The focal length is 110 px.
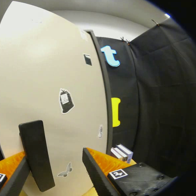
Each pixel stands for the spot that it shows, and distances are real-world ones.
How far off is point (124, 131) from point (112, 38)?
106.6 cm

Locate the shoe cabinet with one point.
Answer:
[44, 80]

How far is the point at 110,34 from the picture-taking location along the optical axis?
1046 mm

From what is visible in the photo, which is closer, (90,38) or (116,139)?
(90,38)

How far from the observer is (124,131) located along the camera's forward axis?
99.0 centimetres

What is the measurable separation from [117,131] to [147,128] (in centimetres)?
31.7

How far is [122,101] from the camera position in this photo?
3.228ft

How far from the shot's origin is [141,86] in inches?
40.28

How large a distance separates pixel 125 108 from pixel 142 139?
0.41 m

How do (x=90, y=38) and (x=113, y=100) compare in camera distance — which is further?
(x=113, y=100)

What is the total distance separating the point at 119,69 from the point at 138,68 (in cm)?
22.7

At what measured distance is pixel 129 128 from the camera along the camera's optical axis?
39.70 inches

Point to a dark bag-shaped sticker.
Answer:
[66, 101]

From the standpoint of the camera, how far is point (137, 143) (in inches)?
39.75

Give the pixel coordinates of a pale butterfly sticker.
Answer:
(64, 171)

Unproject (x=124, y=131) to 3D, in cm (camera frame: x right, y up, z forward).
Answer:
(28.0, -35.6, 98.9)

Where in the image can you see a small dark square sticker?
(87, 59)

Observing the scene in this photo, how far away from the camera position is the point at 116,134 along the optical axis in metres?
0.96

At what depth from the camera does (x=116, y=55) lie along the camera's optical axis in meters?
1.00

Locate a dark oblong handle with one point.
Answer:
(36, 155)

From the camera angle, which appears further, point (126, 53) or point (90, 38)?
point (126, 53)

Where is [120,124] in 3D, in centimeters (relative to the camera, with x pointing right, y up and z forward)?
(22.1, -27.0, 97.4)
